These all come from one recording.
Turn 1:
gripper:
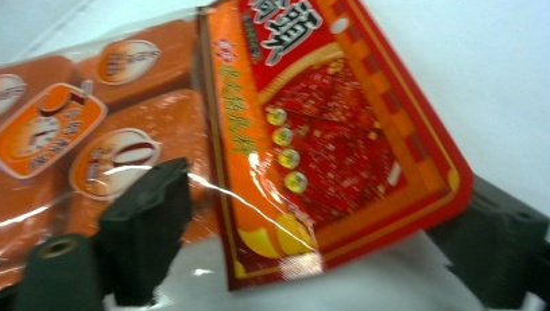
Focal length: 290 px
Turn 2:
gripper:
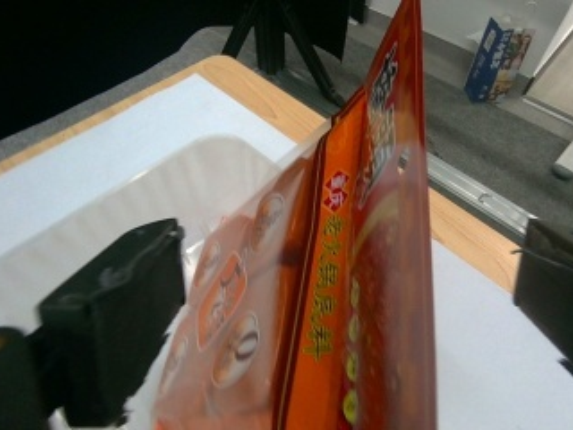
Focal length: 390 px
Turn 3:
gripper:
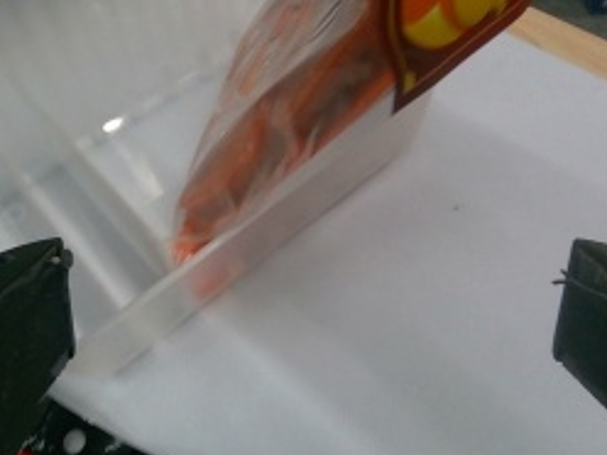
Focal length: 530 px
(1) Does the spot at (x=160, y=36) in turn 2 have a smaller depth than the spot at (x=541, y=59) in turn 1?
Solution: no
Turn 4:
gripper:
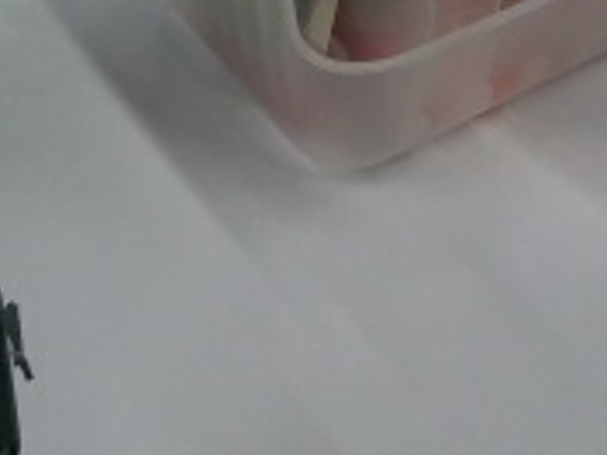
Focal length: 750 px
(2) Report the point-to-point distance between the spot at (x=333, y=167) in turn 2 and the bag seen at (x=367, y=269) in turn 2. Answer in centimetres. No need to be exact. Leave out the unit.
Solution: 7
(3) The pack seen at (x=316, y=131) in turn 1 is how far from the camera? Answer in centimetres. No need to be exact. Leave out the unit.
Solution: 12
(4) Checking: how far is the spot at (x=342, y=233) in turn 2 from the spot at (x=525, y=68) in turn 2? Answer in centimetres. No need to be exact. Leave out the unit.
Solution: 156
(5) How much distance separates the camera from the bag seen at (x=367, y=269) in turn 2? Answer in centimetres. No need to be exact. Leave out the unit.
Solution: 12
